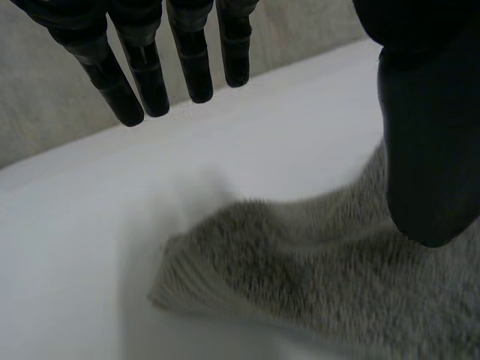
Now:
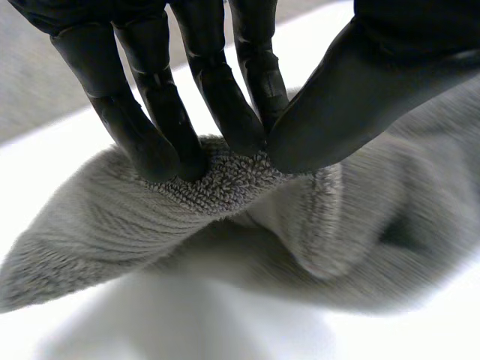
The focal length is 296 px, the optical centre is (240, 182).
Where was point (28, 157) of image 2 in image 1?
[156, 136]
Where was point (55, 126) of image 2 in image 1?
[178, 109]
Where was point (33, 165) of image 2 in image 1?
[163, 143]
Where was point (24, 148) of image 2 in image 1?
[149, 127]
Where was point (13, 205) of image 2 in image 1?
[148, 183]
